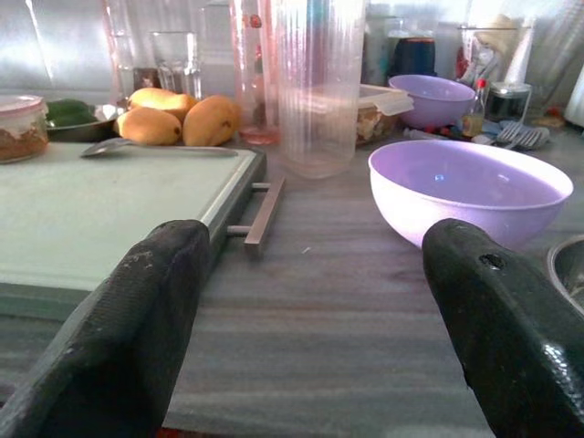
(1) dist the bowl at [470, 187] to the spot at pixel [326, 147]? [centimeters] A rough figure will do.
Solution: 16
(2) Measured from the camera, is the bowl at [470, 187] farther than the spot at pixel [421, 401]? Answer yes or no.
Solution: Yes
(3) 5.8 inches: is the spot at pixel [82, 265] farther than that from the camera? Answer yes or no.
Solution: Yes
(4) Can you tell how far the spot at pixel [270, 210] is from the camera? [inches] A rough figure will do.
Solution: 13
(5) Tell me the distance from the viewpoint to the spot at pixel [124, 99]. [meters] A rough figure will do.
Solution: 0.69
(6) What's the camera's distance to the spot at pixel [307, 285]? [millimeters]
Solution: 254
